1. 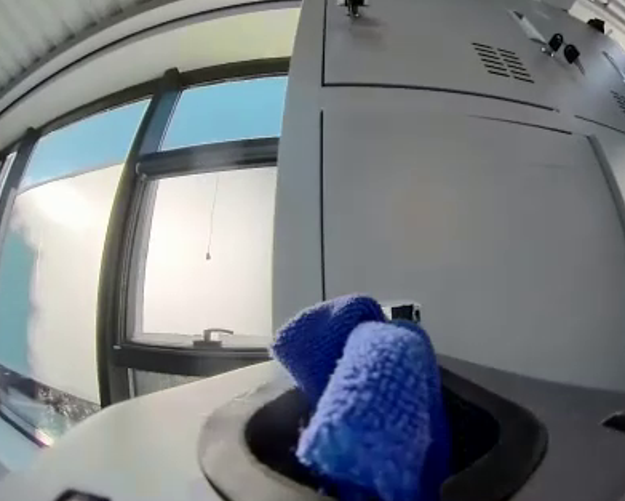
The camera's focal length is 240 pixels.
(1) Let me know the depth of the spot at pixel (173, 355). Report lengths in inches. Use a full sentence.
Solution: The spot at pixel (173, 355) appears at a camera distance of 33.6 in.
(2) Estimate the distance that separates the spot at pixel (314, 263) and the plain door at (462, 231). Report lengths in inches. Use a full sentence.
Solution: A string stretched from the spot at pixel (314, 263) to the plain door at (462, 231) would measure 3.9 in.
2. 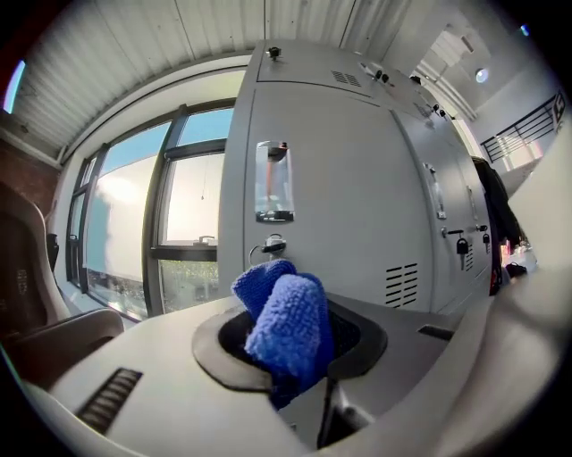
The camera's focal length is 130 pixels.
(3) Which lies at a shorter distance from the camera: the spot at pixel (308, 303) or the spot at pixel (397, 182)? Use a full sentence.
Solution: In the comparison between the spot at pixel (308, 303) and the spot at pixel (397, 182), the closer to the camera is the spot at pixel (308, 303).
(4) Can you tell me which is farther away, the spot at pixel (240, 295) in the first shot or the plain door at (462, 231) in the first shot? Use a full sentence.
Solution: Between the spot at pixel (240, 295) in the first shot and the plain door at (462, 231) in the first shot, the one lying at greater depth is the spot at pixel (240, 295) in the first shot.
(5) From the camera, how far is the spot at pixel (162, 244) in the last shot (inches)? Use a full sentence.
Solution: The photo places the spot at pixel (162, 244) in the last shot at a depth of 31.9 in.
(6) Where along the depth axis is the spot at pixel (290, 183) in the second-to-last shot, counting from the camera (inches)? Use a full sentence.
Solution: The spot at pixel (290, 183) in the second-to-last shot has a depth from the camera of 6.3 in.
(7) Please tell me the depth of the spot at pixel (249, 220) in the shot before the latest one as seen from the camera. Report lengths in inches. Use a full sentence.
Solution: Looking through the camera, the spot at pixel (249, 220) in the shot before the latest one is about 37.0 in away.
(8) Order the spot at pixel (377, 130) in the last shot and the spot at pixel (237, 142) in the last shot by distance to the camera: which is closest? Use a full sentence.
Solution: Looking at the spot at pixel (377, 130) in the last shot and the spot at pixel (237, 142) in the last shot, what sits nearer the lens is the spot at pixel (237, 142) in the last shot.
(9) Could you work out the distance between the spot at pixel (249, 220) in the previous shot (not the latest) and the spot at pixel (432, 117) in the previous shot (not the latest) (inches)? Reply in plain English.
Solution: Straight-line distance, the spot at pixel (249, 220) in the previous shot (not the latest) to the spot at pixel (432, 117) in the previous shot (not the latest): 33.3 in.
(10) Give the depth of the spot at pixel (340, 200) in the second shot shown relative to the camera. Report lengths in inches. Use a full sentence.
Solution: The spot at pixel (340, 200) in the second shot shown sits 6.1 in from the camera.
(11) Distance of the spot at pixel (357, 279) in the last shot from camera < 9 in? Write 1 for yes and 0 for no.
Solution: 1
